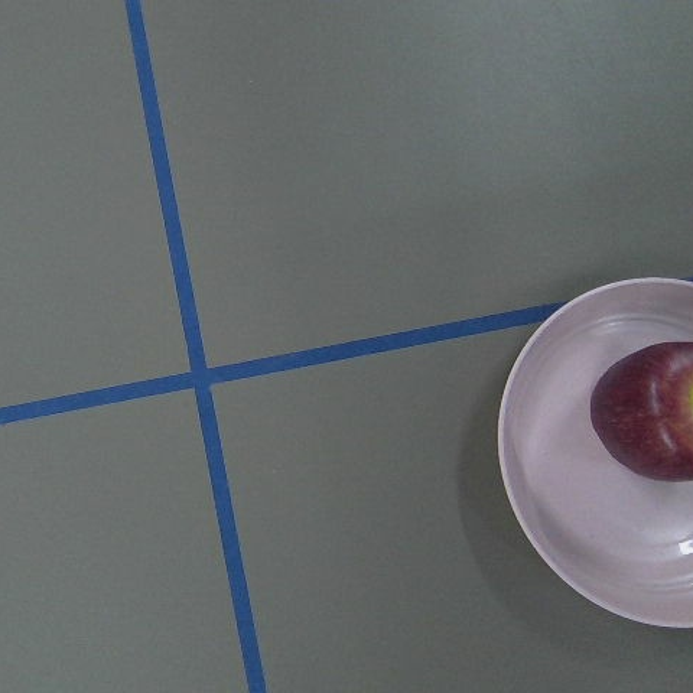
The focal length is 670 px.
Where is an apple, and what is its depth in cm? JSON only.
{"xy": [651, 397], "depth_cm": 34.8}
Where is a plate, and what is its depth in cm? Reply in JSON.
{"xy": [622, 534], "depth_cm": 39.9}
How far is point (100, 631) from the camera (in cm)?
39.6
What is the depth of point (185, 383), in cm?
41.5
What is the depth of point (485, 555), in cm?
40.3
